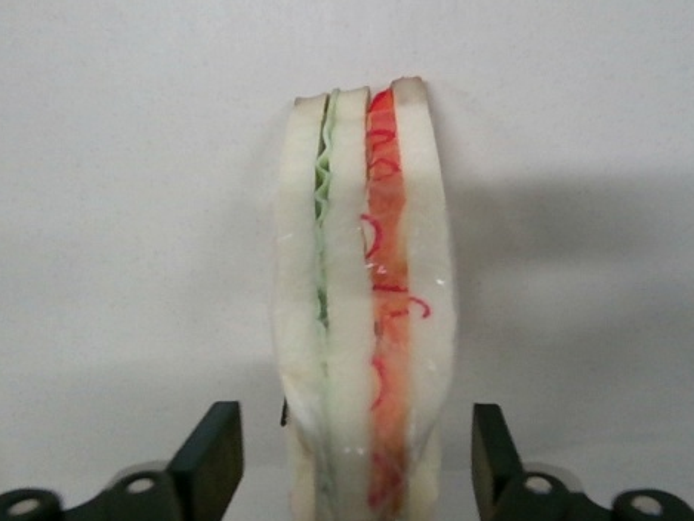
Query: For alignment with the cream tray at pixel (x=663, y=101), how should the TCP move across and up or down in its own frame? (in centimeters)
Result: right 10.5 centimeters and up 9.4 centimeters
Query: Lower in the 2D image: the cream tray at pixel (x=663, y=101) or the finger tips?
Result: the finger tips
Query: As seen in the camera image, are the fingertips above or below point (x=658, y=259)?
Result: below
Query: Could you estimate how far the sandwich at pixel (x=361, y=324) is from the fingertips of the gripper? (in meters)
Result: about 0.036 meters
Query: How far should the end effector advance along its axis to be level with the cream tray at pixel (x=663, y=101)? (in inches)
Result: about 2.1 inches
